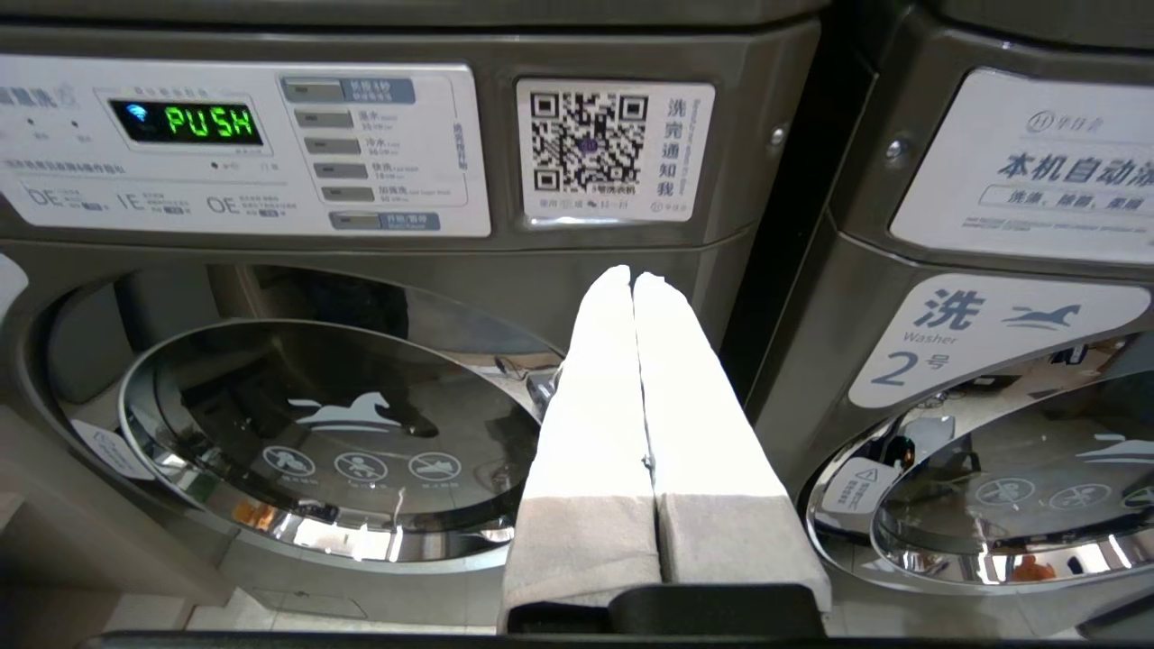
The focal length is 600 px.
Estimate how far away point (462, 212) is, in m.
0.339
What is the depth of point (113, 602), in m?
1.005
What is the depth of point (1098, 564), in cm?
68.5
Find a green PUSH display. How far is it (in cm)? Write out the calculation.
Pixel: (174, 123)
Edges: (118, 120), (256, 125)
Size in the image = √((256 − 118)² + (125 − 120)²) = 138 px
Real size ≈ 7.1 cm
Depth = focal length × real size / size in the image = 600 × 7.1 / 138 = 30.9 cm
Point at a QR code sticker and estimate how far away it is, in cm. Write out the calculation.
Pixel: (587, 123)
Edges: (532, 141), (643, 143)
Size in the image = √((643 − 532)² + (143 − 141)²) = 111 px
Real size ≈ 5.8 cm
Depth = focal length × real size / size in the image = 600 × 5.8 / 111 = 31.4 cm
